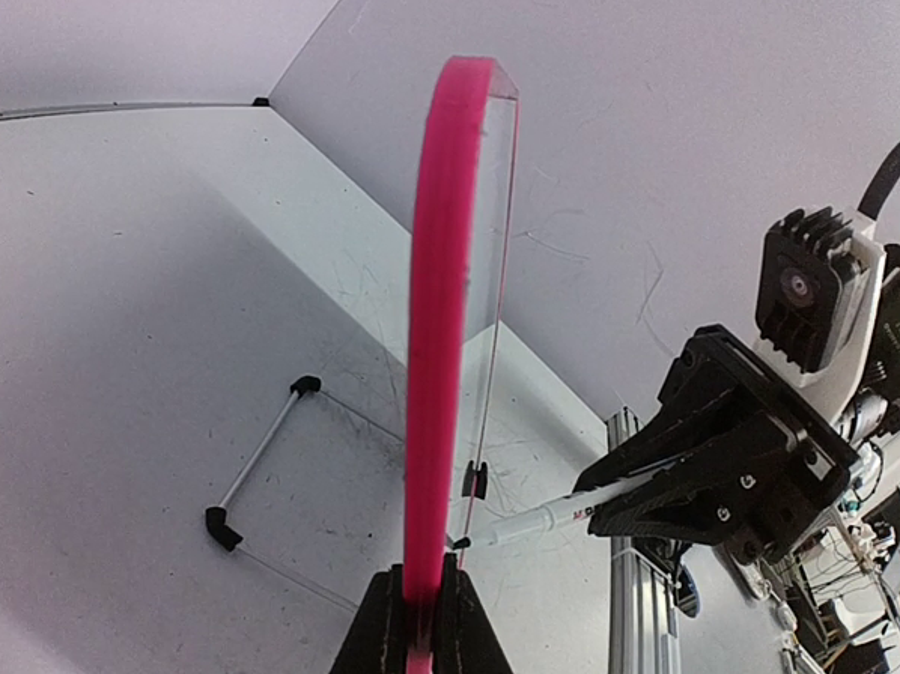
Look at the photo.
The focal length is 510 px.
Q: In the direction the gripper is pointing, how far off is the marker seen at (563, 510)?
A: roughly 0.058 m
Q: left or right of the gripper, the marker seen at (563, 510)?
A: right
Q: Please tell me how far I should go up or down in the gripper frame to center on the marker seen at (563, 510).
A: down: 0.040 m
